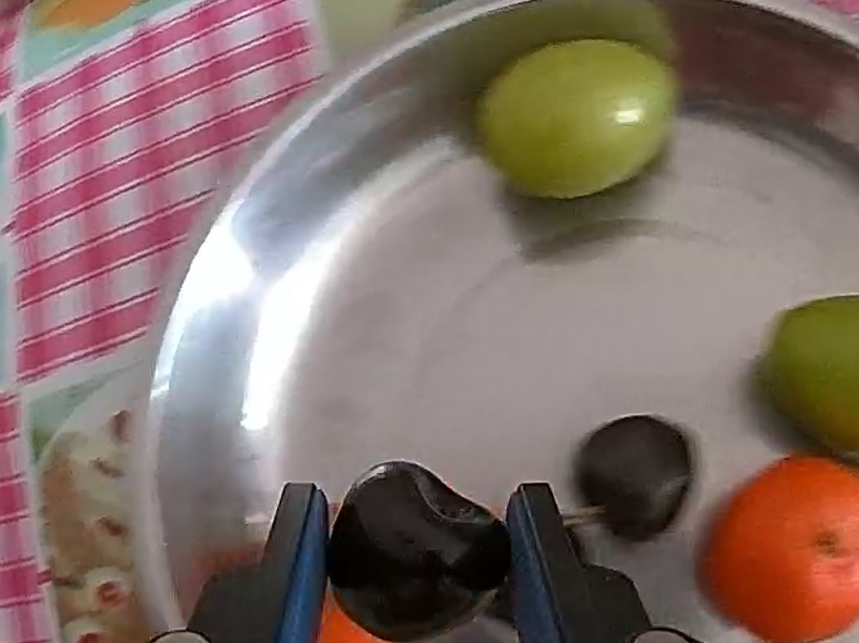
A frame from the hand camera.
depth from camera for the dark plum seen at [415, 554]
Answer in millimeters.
I'd estimate 111 mm.

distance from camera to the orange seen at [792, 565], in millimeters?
Somewhere near 130 mm.

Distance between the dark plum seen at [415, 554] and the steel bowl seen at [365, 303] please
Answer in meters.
Just about 0.103 m.

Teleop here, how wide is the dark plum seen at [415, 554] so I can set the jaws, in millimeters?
Somewhere near 27 mm.

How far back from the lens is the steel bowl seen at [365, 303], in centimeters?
About 20.6 cm from the camera.

